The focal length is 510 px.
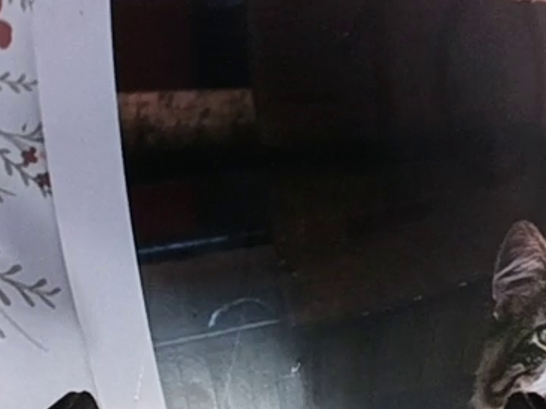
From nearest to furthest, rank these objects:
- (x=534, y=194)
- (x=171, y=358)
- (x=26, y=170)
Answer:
1. (x=26, y=170)
2. (x=171, y=358)
3. (x=534, y=194)

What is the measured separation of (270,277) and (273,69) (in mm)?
52

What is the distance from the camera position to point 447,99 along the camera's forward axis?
0.433 ft

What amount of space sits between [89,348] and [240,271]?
43mm

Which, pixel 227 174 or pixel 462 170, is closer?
pixel 227 174

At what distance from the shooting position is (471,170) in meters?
0.140

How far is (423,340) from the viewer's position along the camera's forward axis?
152mm

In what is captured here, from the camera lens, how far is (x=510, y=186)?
147 mm

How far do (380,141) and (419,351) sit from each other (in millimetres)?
70

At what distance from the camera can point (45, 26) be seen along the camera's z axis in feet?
0.320

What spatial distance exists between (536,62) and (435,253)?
0.067 meters

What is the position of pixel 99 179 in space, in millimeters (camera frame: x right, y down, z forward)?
(-39, -5, 110)

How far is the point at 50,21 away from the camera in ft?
0.320

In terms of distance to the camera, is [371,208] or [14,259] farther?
[371,208]

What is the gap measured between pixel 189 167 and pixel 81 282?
3.8cm

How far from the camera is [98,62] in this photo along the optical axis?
0.339 ft

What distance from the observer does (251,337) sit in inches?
5.20

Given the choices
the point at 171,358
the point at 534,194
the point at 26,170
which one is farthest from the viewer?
the point at 534,194

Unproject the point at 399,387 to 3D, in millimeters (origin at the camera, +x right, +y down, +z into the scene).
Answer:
(40, 59, 154)

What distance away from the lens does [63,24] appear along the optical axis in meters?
0.099

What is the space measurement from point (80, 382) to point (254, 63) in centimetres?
9.1

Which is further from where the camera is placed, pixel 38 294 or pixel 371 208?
pixel 371 208

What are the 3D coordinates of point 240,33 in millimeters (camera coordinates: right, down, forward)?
(-8, -38, 111)
